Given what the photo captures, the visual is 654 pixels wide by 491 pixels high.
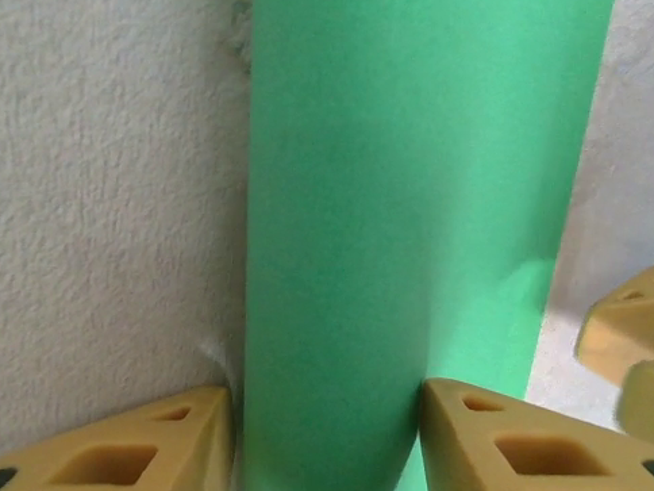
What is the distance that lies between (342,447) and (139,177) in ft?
0.16

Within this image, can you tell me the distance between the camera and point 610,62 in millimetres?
108

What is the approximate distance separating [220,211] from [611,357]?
0.11 metres

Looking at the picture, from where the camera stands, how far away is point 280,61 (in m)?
0.06

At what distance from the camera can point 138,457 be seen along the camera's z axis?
0.07m

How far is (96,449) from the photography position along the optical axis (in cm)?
7.0

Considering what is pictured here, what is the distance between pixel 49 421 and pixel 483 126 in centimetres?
7.1

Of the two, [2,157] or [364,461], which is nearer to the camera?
[2,157]

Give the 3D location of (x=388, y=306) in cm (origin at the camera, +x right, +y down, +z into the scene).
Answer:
(0.8, 0.8, 7.4)

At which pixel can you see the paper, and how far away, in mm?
(416,162), 68 mm

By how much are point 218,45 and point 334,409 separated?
5.1 centimetres

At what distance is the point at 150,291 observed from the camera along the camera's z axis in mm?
68

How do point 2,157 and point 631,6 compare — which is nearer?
point 2,157

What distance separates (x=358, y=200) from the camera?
65mm

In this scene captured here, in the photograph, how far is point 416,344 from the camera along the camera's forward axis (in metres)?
0.08

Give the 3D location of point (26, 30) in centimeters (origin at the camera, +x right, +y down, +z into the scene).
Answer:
(-3.0, -2.1, 5.0)

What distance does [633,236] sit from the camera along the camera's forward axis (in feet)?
0.46

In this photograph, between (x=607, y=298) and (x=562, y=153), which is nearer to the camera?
(x=562, y=153)
